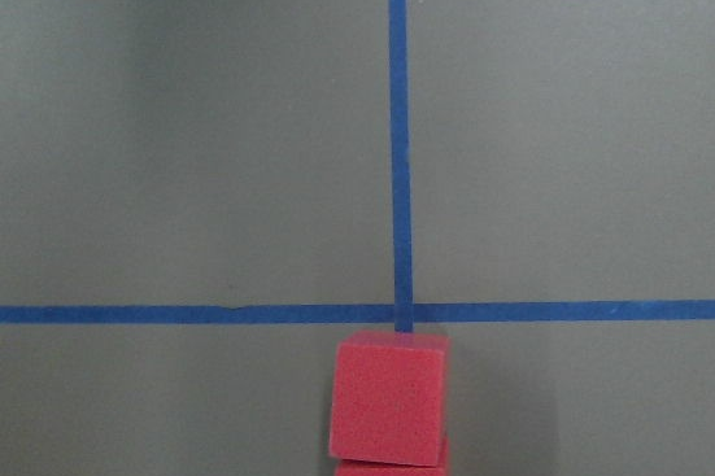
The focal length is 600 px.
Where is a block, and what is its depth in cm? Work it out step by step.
Location: (391, 375)
Edges: (332, 394), (445, 401)
Apparent size = sqrt((445 - 332)^2 + (401 - 394)^2) = 113 px
True size: about 5.2 cm
Depth = focal length * true size / apparent size = 600 * 5.2 / 113 = 27.6 cm
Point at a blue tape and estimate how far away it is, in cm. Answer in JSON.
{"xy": [399, 109], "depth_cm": 33.4}
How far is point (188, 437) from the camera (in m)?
0.33
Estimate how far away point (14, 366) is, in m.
0.34
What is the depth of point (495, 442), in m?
0.31
